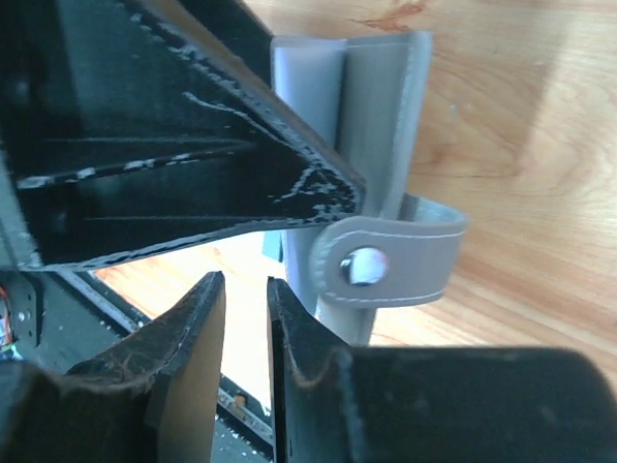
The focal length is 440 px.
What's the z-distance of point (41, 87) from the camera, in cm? Approx. 8 cm
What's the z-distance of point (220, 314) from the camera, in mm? Approx. 140 mm
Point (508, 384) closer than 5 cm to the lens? Yes
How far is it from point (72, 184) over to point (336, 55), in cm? Approx. 9 cm
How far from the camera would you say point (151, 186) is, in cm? Approx. 10 cm
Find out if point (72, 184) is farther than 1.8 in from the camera Yes
